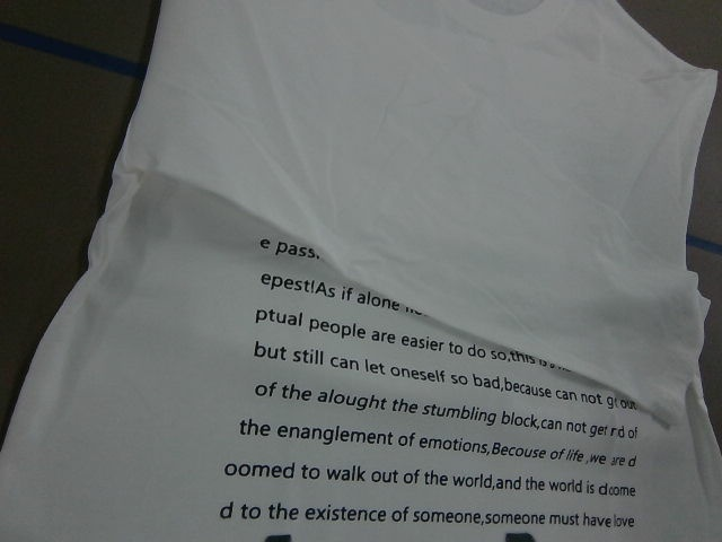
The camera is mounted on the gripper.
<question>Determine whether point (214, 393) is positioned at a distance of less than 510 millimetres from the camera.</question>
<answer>Yes</answer>
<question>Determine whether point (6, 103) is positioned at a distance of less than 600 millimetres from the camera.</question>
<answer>Yes</answer>
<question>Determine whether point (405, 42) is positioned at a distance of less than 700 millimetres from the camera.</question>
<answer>Yes</answer>
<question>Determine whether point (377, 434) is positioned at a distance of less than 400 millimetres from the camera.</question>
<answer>Yes</answer>
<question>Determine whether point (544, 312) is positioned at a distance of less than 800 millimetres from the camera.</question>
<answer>Yes</answer>
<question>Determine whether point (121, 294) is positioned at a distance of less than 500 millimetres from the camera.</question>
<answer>Yes</answer>
